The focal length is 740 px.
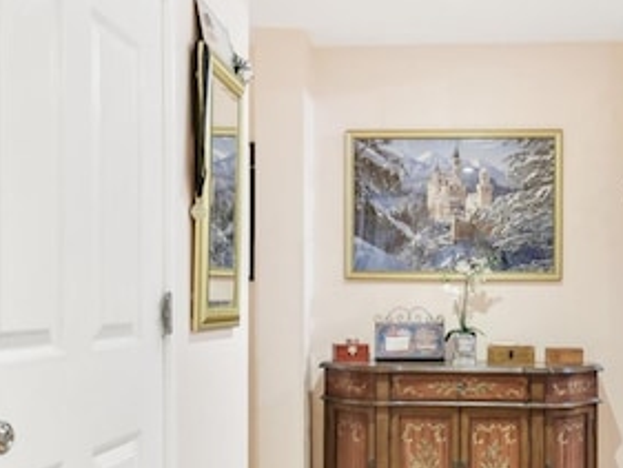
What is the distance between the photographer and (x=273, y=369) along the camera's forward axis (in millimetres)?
3601

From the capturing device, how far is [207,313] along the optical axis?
6.82ft

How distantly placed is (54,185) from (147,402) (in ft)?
1.95

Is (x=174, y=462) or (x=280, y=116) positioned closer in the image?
(x=174, y=462)

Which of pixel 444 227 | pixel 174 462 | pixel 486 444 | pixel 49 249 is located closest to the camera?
pixel 49 249

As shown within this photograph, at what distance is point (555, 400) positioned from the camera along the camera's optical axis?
3.18 metres

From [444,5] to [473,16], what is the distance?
7.6 inches

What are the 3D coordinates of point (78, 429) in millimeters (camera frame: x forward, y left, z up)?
(1443, 432, -372)

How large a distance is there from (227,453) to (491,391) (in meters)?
1.42

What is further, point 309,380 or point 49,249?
point 309,380

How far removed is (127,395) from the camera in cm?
165

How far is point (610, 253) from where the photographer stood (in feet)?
11.9

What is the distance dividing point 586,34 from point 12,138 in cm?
311

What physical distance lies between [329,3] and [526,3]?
88cm

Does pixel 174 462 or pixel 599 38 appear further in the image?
pixel 599 38

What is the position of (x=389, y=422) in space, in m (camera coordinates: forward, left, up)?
(3.31, -0.36, -0.86)

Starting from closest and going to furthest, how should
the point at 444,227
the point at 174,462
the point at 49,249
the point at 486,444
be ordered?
the point at 49,249 → the point at 174,462 → the point at 486,444 → the point at 444,227

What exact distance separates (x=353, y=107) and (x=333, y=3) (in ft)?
2.17

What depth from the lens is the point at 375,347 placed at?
3702mm

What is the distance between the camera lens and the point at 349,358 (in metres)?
3.60

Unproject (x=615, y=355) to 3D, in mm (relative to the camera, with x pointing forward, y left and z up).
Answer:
(3568, -1552, -619)

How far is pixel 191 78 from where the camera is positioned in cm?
209

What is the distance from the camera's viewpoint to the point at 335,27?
3.74 metres
